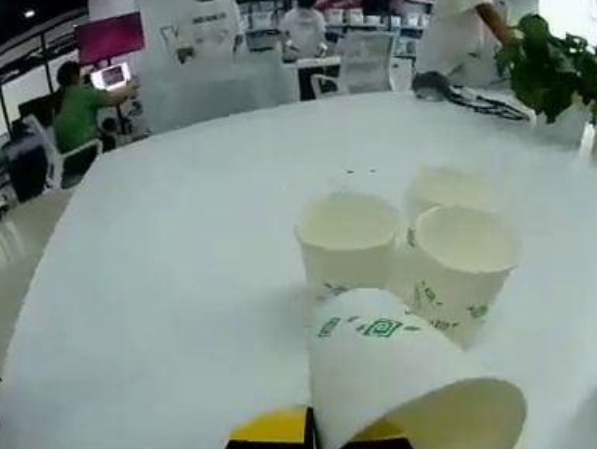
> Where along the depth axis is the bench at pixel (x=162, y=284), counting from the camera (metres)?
Estimated at 0.305m.
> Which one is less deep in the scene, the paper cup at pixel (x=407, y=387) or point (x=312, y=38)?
The paper cup at pixel (x=407, y=387) is closer.
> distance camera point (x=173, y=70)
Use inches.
Point (x=173, y=70) sits about 33.9in away.
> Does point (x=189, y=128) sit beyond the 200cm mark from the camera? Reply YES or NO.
NO
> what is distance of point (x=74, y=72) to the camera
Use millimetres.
I'd estimate 1724mm.
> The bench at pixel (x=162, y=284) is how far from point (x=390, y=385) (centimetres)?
27.9cm or so.
